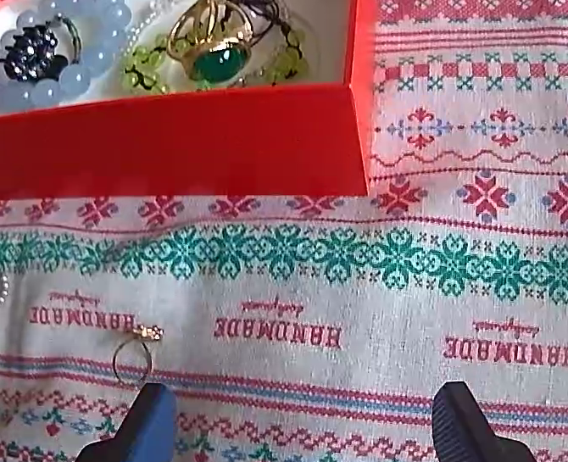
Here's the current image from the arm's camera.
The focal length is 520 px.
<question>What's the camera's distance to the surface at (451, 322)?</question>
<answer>I'd estimate 5.7in.</answer>
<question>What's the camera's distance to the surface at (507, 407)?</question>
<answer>I'd estimate 5.2in.</answer>
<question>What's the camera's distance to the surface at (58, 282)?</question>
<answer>I'd estimate 6.9in.</answer>
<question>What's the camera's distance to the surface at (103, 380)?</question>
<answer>I'd estimate 6.4in.</answer>
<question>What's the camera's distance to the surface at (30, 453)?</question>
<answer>I'd estimate 6.0in.</answer>
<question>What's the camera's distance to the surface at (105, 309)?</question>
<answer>I'd estimate 6.6in.</answer>
